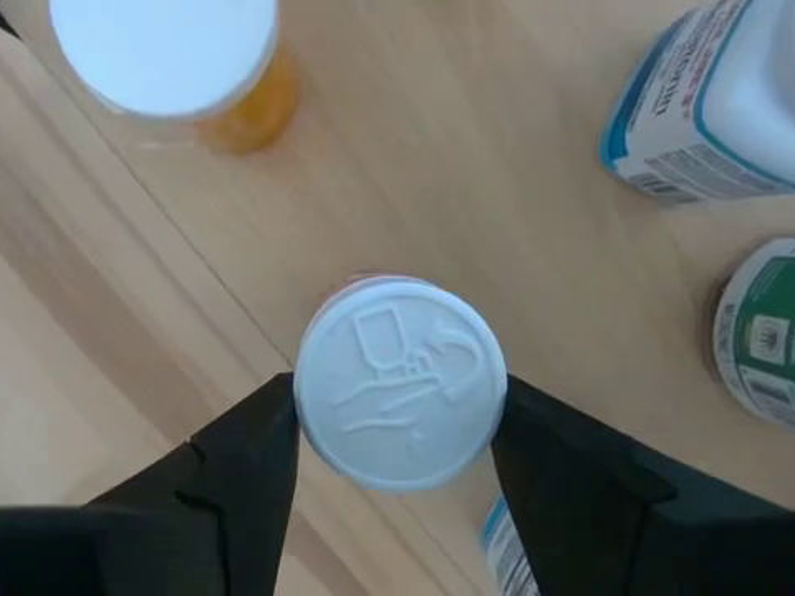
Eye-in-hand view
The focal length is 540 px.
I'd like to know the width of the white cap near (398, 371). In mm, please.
Around 38 mm.
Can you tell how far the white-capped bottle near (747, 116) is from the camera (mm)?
Around 109 mm.
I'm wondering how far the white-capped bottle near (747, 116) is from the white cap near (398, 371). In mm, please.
Around 91 mm.
